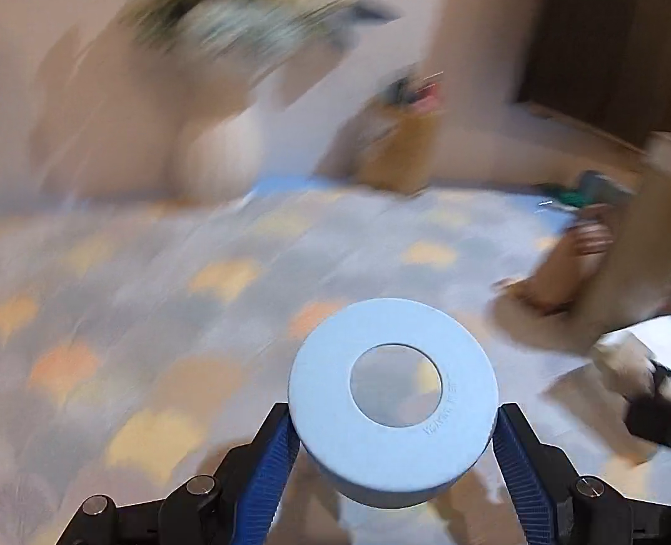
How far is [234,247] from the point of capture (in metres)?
0.335

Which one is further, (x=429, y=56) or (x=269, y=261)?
(x=429, y=56)

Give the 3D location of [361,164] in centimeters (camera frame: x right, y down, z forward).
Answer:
(3.1, -14.2, 48.8)

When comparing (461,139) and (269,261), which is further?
(461,139)

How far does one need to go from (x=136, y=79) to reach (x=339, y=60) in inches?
9.70

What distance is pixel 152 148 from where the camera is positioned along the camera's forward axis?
41.2 centimetres

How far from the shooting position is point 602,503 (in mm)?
54

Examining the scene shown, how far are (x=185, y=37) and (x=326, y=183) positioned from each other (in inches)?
10.85

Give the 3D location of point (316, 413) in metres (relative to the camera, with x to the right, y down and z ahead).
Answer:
(-0.006, 0.038, 0.099)

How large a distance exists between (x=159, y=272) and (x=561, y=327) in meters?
0.349

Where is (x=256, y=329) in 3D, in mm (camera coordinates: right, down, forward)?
(-55, 38, 257)

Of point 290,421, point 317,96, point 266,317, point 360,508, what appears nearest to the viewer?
point 290,421

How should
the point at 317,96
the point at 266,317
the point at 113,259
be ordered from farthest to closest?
the point at 317,96 > the point at 113,259 > the point at 266,317

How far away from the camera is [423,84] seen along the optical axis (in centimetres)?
45.6

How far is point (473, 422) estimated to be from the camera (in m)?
0.097

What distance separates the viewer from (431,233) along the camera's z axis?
403 millimetres

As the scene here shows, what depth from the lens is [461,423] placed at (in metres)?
0.096

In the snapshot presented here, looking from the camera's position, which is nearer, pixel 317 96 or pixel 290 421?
pixel 290 421

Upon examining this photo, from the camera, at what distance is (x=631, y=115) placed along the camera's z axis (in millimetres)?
530

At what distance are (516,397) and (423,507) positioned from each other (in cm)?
10.9

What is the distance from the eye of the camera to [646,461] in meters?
0.181

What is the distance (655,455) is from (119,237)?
19.41 inches

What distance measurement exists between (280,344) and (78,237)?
251 millimetres
